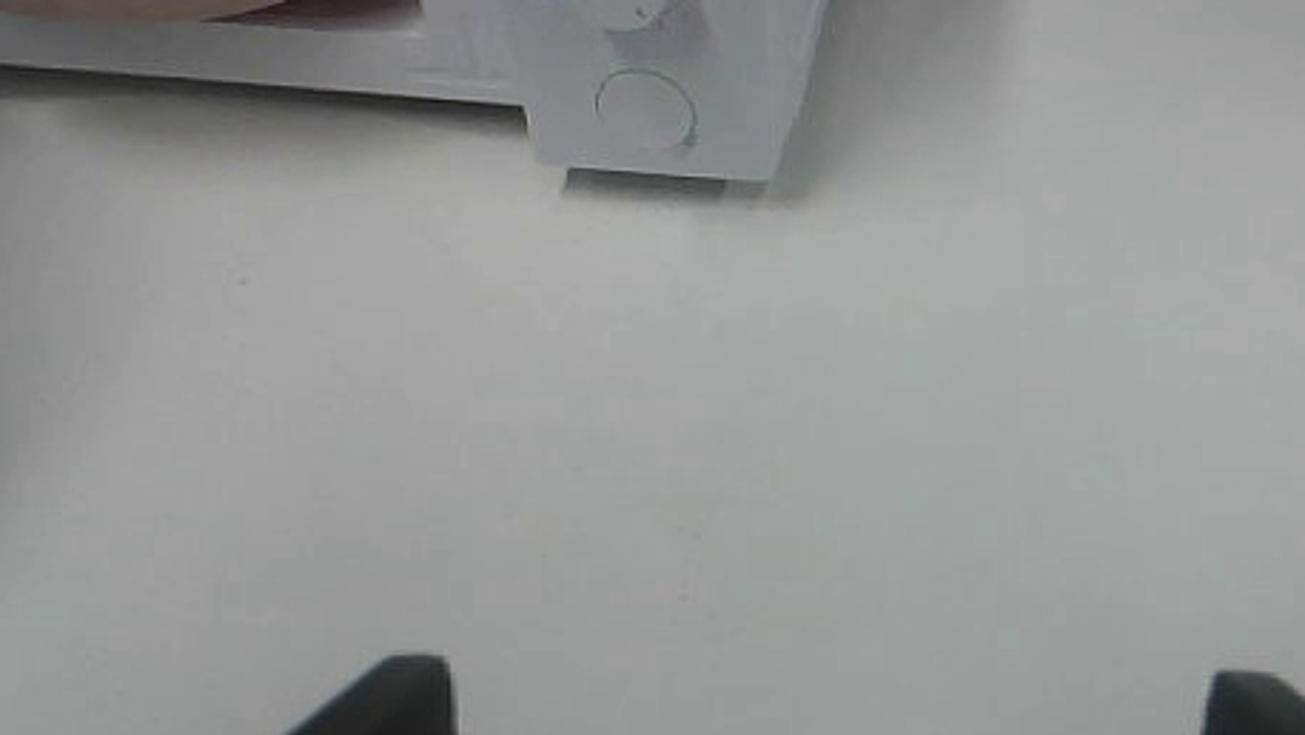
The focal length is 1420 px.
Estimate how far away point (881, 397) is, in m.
0.466
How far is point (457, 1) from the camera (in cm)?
46.8
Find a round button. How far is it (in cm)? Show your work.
Location: (645, 109)
Edges: (599, 111), (693, 111)
Size in the image = 693 - 599 = 94 px
Physical size ~ 3.3 cm
Distance from the camera = focal length * physical size / size in the image = 1420 * 3.3 / 94 = 49.9 cm
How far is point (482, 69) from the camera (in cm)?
48.9
